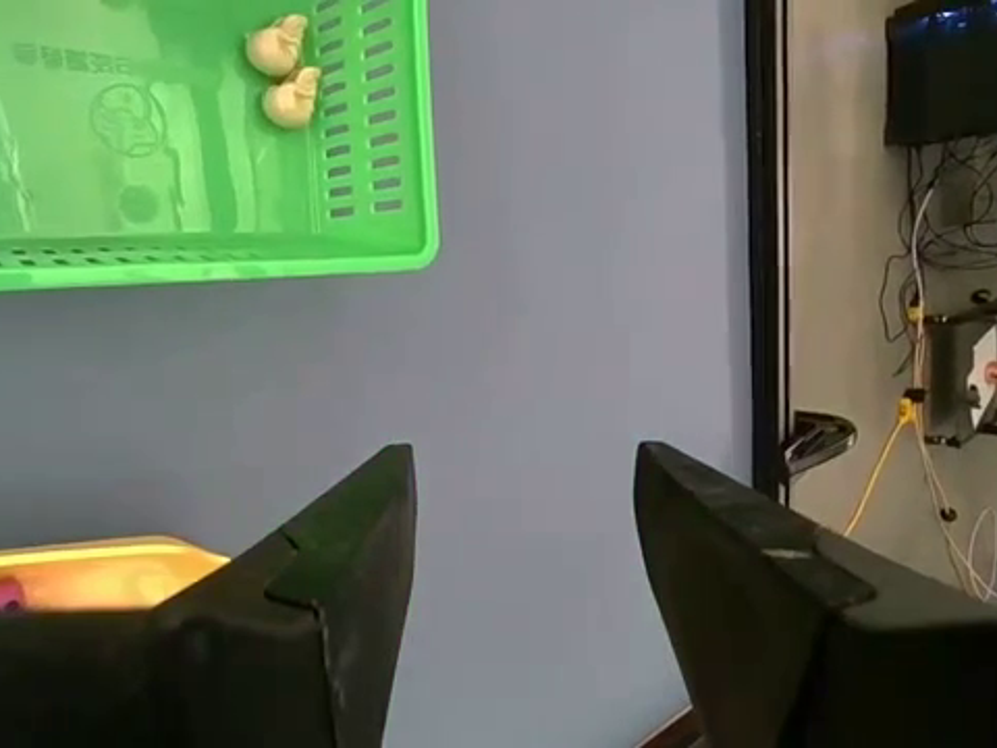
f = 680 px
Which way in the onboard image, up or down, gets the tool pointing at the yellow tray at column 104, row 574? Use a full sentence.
To point right at the yellow tray, the image-frame shift for the gripper is down.
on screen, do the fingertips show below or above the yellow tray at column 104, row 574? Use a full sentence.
In the photo, the fingertips are above the yellow tray at column 104, row 574.
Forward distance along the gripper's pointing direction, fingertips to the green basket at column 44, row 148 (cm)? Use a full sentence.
Projected onto the approach axis, the distance from the fingertips to the green basket comes to 10.9 cm.
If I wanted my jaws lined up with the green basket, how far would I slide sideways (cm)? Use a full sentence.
The arm's lateral step to align the jaws with the green basket is 13.1 cm to the left.
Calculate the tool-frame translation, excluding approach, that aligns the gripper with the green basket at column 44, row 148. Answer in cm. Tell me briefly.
Go 13.1 cm to the left and 4.8 cm up.
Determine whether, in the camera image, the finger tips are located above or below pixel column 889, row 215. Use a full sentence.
The finger tips appear below pixel column 889, row 215 in the camera image.
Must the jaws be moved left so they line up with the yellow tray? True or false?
True.
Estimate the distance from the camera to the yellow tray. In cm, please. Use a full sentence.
The distance from the camera to the yellow tray is 20.9 cm.
